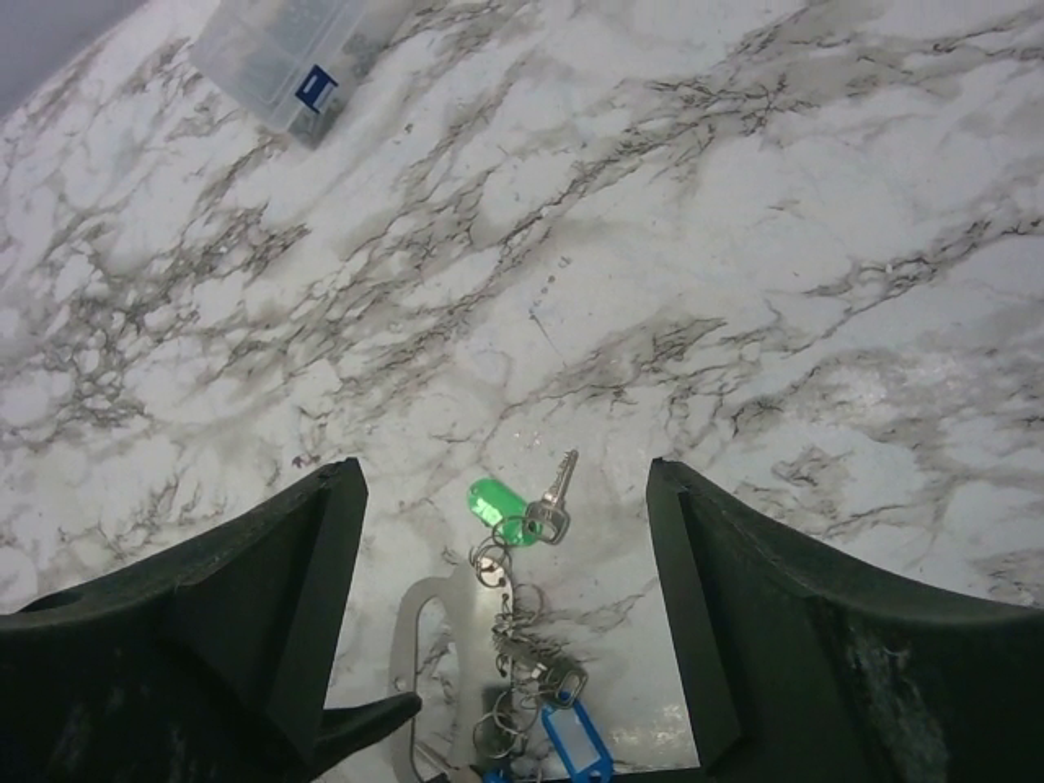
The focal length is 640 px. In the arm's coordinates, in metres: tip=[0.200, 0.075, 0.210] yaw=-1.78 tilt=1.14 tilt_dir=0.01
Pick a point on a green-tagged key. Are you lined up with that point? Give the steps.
Green-tagged key: at (495, 501)
Going straight down, the gripper lands at: (686, 513)
Offset right in the picture: about -0.106 m
Offset up in the picture: about 0.010 m
Picture right, in the arm's axes = (cos(yaw), sin(yaw)) = (cos(-1.78), sin(-1.78)) = (-0.208, -0.978)
Picture up, in the arm's axes = (-sin(yaw), cos(yaw)) = (0.978, -0.208)
Move = offset right * picture right + offset up * picture up = -0.106 * (-0.208, -0.978) + 0.010 * (0.978, -0.208) = (0.032, 0.102) m
New position = tip + move = (0.200, 0.075) + (0.032, 0.102) = (0.232, 0.177) m
Distance to move = sqrt(0.032^2 + 0.102^2) = 0.107 m
Lined up (within 0.02 m)? 0.107 >= 0.02, so no
